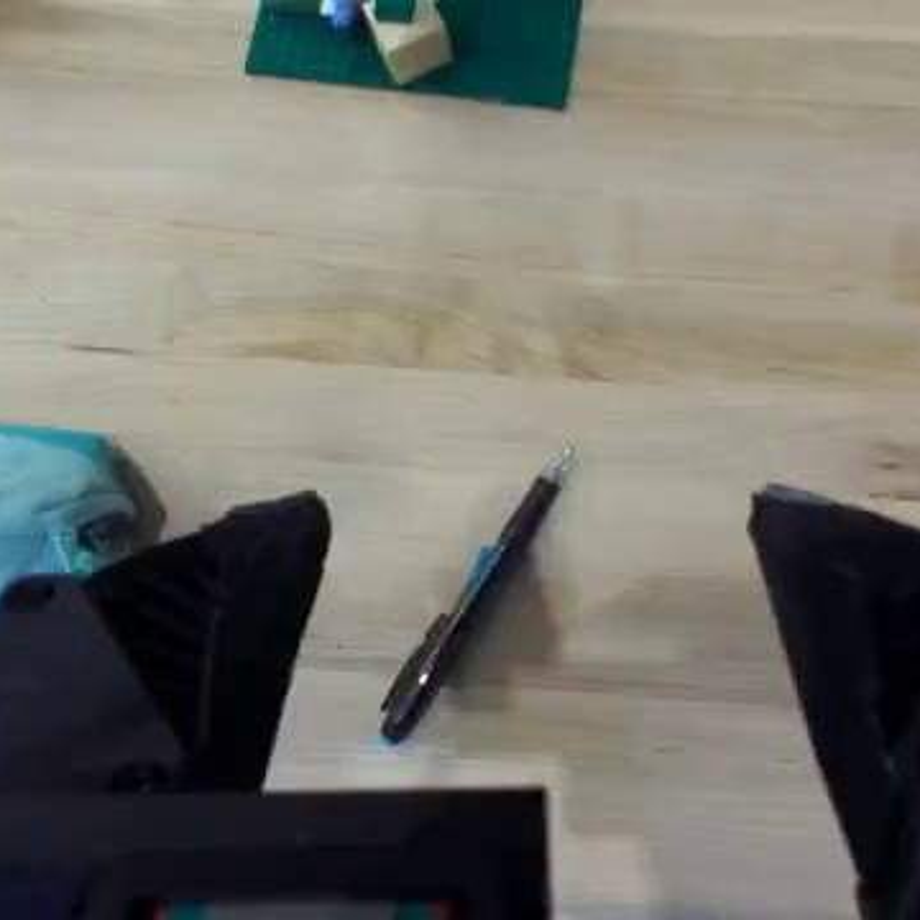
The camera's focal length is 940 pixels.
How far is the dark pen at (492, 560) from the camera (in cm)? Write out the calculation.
Actual size ≈ 14.1 cm
Endpoints: (382, 740), (559, 453)
Apparent size = √((559 − 382)² + (740 − 453)²) = 337 px
Distance = focal length × actual size / apparent size = 940 × 14.1 / 337 = 39.3 cm
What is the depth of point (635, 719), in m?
0.389
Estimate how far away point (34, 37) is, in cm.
47.0
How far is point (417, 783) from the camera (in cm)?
38.8
